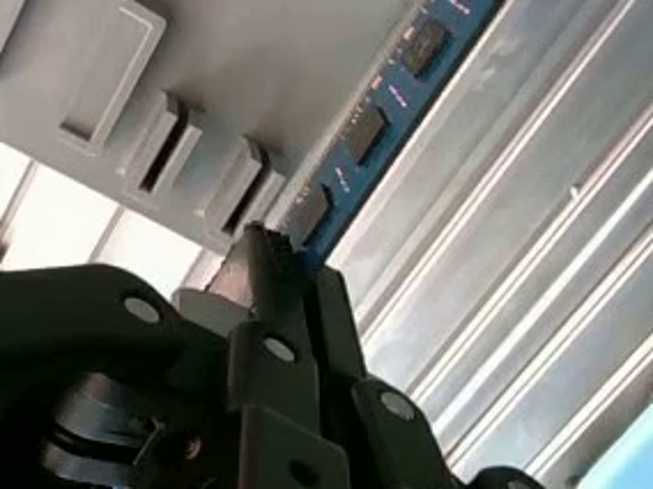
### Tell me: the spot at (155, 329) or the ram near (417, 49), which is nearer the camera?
spot at (155, 329)

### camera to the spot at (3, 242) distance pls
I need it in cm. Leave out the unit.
37.3

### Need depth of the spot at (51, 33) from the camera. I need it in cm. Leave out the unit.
33.4

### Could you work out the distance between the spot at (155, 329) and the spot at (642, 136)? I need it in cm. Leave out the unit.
32.0

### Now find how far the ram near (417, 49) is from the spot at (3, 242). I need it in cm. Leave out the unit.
25.7

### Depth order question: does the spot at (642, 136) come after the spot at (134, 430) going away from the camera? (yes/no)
Yes

